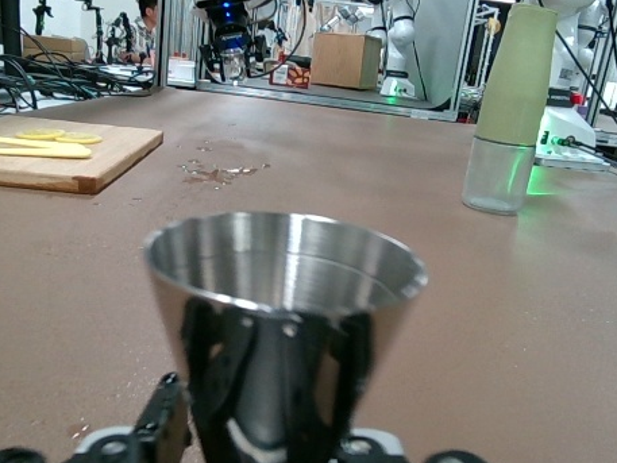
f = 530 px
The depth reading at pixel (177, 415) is 0.150 meters.
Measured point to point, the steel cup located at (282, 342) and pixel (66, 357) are 0.205 meters apart.
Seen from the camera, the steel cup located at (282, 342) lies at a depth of 0.081 meters.
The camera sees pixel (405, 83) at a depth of 2.973 meters.
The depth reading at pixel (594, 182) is 0.915 meters.
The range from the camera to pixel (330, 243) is 0.121 meters.
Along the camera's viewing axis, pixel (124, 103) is 1.224 meters out.
